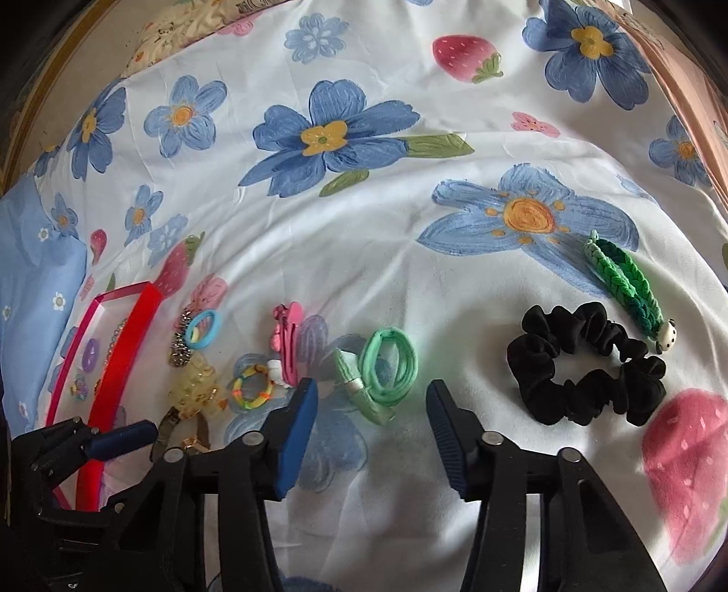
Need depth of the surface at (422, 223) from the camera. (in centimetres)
20.4 cm
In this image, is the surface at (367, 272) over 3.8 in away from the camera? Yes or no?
yes
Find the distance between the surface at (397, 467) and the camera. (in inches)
4.3 in
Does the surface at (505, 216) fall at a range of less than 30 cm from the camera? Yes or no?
yes
